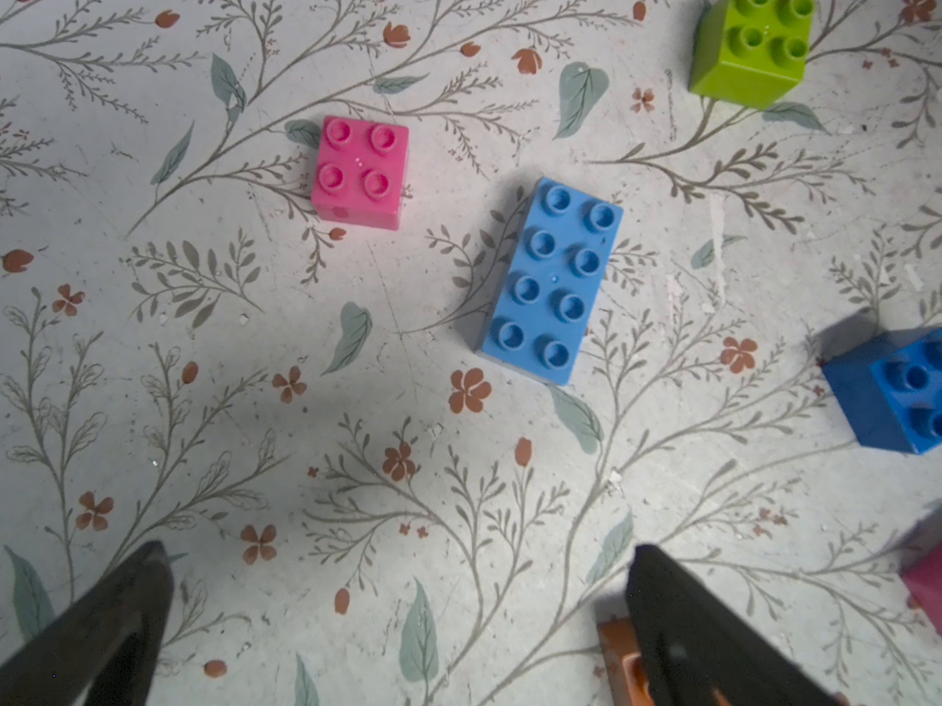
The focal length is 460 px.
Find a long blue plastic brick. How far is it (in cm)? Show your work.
Location: (535, 332)
Edges: (522, 370), (582, 193)
Size in the image = sqrt((582 - 522)**2 + (370 - 193)**2) = 187 px
Real size ~ 6.3 cm
Depth = focal length * real size / size in the image = 460 * 6.3 / 187 = 15.5 cm
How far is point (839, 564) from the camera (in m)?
0.165
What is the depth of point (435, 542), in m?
0.166
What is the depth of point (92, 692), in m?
0.079
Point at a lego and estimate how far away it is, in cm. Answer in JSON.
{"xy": [755, 31], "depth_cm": 16.6}
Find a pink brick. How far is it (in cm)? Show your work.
Location: (364, 149)
Edges: (318, 166), (404, 179)
Size in the image = sqrt((404 - 318)**2 + (179 - 166)**2) = 87 px
Real size ~ 3.0 cm
Depth = focal length * real size / size in the image = 460 * 3.0 / 87 = 15.9 cm
